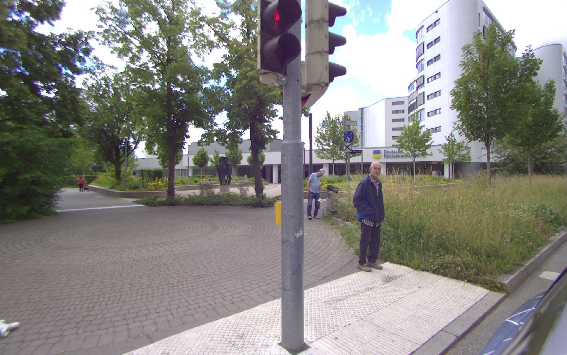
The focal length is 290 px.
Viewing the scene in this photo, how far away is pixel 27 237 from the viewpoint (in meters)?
6.92

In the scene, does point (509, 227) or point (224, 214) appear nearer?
point (509, 227)

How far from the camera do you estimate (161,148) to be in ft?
57.2

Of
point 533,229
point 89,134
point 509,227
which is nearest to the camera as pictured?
point 509,227

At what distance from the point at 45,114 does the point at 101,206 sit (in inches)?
178

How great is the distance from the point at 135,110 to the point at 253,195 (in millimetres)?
7415

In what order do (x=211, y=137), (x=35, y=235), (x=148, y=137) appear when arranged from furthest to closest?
1. (x=211, y=137)
2. (x=148, y=137)
3. (x=35, y=235)

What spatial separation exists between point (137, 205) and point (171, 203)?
1.70 m

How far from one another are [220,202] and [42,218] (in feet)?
22.3

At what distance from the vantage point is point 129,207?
13225 mm

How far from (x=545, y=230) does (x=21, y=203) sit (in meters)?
14.8

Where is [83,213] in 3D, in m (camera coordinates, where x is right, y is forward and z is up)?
(-7.54, 11.27, -1.45)

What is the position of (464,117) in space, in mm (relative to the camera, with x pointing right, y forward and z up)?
(7991, 12705, 2338)

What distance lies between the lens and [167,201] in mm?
14213

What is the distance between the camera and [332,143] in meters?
27.7

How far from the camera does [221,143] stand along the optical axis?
15.3 m

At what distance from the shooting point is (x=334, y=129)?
2588 centimetres

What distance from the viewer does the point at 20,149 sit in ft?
30.0

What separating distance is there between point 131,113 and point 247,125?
230 inches

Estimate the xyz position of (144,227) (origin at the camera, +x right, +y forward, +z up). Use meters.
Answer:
(-3.82, 8.28, -1.44)

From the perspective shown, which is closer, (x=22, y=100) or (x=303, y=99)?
(x=303, y=99)

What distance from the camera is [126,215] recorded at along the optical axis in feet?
35.1

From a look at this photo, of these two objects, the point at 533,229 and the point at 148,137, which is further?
the point at 148,137
